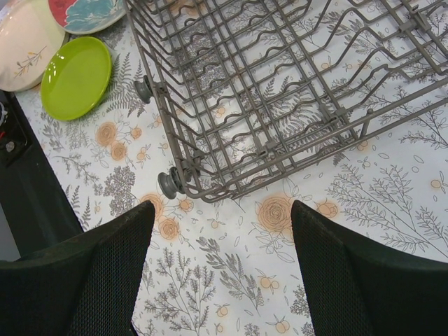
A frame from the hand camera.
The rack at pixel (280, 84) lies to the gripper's right.
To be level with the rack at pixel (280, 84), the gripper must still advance 9 in.
